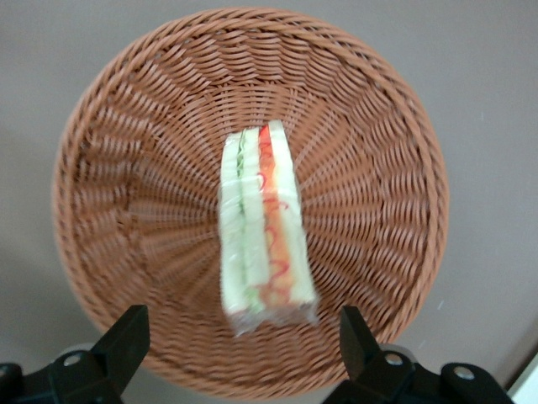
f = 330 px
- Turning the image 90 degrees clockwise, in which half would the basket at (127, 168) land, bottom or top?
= top
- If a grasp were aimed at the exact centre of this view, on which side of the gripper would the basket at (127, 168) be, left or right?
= left
